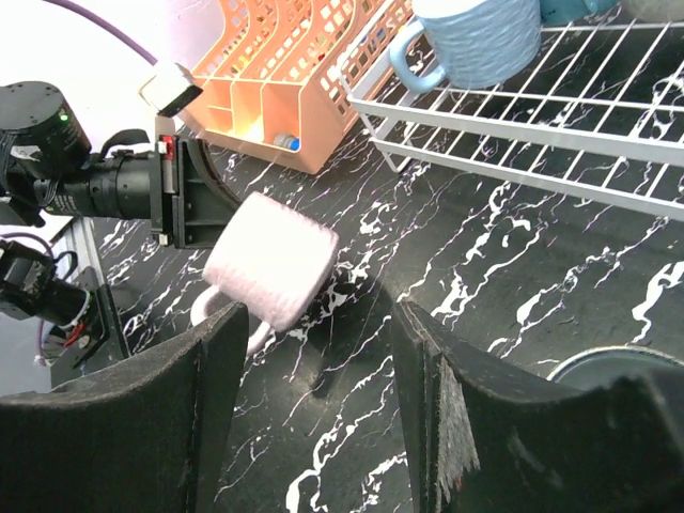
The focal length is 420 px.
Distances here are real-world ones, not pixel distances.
line length point (333,418) to point (6,343) ... 71 cm
point (333,418) distance from lens ... 35 cm
nearer the camera, point (326,149) or point (171,410) ... point (171,410)
camera depth of point (123,455) ... 6 cm
